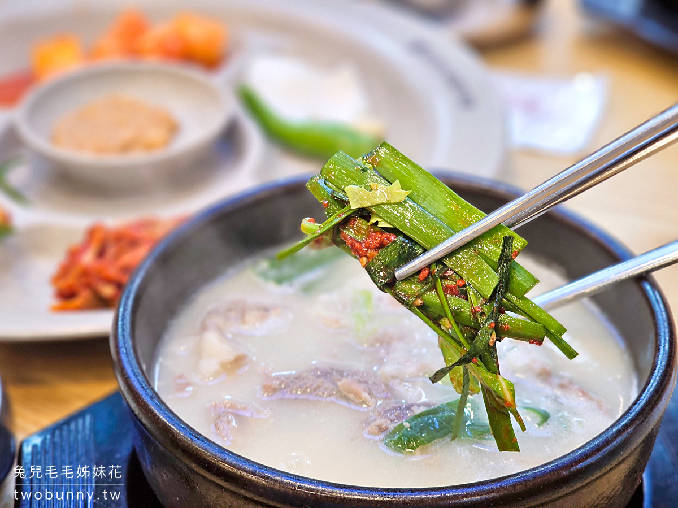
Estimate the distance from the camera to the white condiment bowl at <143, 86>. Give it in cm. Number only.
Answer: 45.7
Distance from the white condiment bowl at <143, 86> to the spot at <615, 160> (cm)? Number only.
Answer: 30.7
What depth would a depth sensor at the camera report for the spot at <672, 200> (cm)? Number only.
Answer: 36.9
